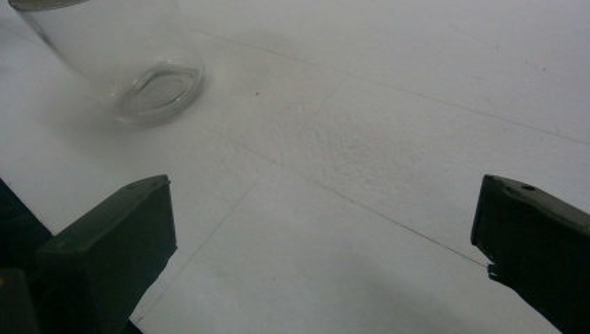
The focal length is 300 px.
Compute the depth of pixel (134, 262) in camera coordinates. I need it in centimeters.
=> 7.0 centimeters
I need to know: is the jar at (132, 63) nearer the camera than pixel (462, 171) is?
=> No
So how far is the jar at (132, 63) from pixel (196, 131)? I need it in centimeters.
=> 8.4 centimeters
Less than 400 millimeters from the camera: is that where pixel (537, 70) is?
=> Yes
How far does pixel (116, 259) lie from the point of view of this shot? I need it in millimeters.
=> 64 millimeters
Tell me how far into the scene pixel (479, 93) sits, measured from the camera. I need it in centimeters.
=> 19.7 centimeters
